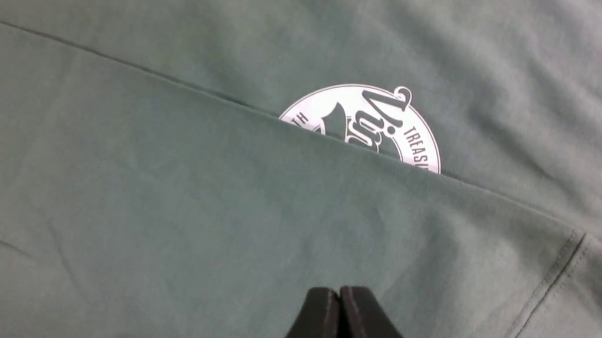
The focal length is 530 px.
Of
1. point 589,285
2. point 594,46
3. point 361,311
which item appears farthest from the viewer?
point 594,46

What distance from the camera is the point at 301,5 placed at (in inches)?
10.74

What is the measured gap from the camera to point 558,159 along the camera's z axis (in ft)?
0.778

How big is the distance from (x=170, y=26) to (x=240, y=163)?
0.084 m

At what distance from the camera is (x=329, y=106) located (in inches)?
10.09

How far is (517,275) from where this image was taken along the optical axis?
0.739ft

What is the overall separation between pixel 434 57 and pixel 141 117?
145mm

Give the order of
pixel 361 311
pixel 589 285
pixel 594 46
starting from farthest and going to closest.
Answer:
pixel 594 46 → pixel 589 285 → pixel 361 311

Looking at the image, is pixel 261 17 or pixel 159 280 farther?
pixel 261 17

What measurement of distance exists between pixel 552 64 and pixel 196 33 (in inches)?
6.84

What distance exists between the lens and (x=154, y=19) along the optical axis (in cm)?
28.1

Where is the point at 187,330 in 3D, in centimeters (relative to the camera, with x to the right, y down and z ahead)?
(-5.0, 7.2, 23.6)

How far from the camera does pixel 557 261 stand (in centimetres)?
22.6

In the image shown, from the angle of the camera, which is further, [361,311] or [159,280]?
[159,280]

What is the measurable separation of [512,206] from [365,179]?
66 mm

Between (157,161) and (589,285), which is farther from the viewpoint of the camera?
(157,161)

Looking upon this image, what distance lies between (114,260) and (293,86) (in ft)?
0.381

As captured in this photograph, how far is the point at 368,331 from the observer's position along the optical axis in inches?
3.61

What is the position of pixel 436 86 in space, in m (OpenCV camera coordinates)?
(0.064, -0.039, 0.254)

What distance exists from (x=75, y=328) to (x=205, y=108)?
0.116 metres

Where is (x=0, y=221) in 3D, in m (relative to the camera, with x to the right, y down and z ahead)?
(-0.141, 0.025, 0.258)

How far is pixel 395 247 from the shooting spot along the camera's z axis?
234mm

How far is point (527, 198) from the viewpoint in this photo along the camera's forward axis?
23.4 centimetres
